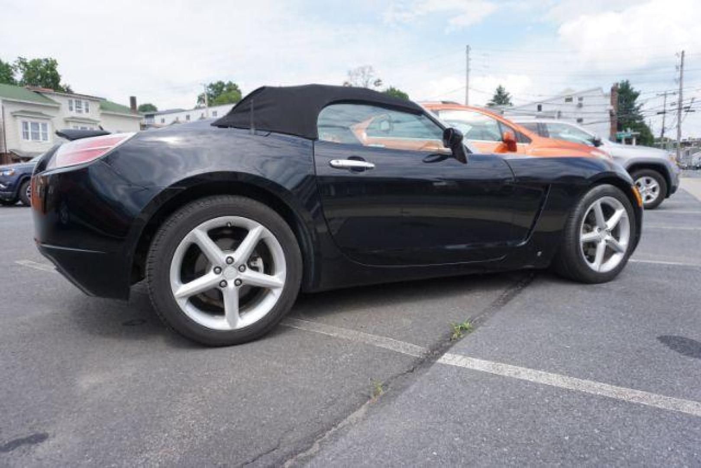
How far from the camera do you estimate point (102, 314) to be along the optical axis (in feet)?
9.87

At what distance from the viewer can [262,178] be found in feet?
8.23

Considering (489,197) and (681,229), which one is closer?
(489,197)

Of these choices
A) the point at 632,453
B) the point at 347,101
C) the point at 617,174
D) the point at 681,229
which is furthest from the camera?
the point at 681,229

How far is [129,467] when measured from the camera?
5.13 feet

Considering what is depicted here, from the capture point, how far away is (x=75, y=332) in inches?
108

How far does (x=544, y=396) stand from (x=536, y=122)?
7.36 m

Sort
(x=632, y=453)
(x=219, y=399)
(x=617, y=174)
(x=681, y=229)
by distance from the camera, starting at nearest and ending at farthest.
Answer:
(x=632, y=453)
(x=219, y=399)
(x=617, y=174)
(x=681, y=229)

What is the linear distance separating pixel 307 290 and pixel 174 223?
0.82 metres

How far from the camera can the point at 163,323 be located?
2.53 meters

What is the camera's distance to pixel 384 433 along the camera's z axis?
1.74 metres

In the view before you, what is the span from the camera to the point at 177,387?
2.08m

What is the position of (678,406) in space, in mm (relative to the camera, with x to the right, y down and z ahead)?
(1266, 666, 1911)

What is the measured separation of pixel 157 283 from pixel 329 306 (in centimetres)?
117

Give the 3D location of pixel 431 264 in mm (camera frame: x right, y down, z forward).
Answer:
(500, 187, 3043)

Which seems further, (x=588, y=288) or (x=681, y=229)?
(x=681, y=229)

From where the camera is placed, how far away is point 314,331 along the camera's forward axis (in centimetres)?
273

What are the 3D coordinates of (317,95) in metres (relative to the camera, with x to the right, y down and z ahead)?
(-0.19, -0.82, 2.92)

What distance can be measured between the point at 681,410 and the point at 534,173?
1768mm

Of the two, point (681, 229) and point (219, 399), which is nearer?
point (219, 399)

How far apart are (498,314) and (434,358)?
0.79m

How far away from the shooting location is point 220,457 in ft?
5.27

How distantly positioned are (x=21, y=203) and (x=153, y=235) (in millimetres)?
13303
